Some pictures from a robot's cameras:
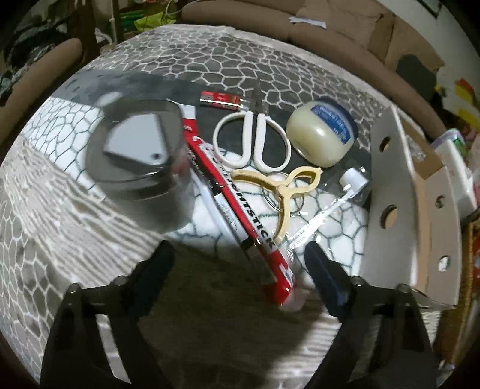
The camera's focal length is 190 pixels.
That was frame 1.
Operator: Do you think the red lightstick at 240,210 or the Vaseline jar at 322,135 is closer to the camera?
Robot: red lightstick
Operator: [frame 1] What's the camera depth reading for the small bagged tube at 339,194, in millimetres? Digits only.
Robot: 172
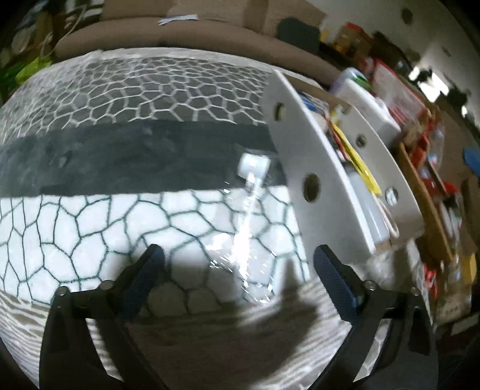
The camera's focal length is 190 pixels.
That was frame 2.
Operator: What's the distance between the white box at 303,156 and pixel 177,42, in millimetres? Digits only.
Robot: 868
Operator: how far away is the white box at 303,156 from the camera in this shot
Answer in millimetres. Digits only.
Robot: 162
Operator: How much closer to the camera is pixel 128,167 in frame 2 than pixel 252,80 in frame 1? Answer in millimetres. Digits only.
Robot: 94
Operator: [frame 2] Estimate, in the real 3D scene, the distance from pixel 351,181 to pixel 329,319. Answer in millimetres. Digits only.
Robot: 123
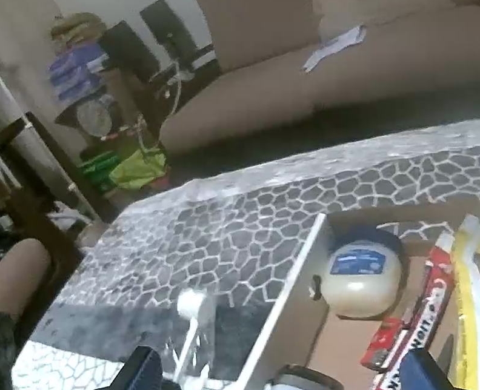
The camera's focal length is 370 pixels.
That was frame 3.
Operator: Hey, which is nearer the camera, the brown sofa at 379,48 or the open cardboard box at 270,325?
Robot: open cardboard box
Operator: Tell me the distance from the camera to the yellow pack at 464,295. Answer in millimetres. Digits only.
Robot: 256
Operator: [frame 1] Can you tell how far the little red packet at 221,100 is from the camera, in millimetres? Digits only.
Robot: 190
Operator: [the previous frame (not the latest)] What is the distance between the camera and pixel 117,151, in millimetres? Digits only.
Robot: 144
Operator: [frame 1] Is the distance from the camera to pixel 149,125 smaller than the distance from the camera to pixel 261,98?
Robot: yep
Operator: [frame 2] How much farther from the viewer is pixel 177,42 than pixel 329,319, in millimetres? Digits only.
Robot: 482
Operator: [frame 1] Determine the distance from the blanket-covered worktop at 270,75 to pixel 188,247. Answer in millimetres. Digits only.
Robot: 274
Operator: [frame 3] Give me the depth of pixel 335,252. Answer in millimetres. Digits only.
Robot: 345
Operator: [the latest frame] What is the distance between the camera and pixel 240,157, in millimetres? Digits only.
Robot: 1247
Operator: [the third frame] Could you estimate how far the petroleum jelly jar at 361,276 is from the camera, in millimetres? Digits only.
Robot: 297
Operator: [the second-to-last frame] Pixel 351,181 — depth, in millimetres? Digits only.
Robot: 135
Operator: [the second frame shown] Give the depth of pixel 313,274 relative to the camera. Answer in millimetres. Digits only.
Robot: 141
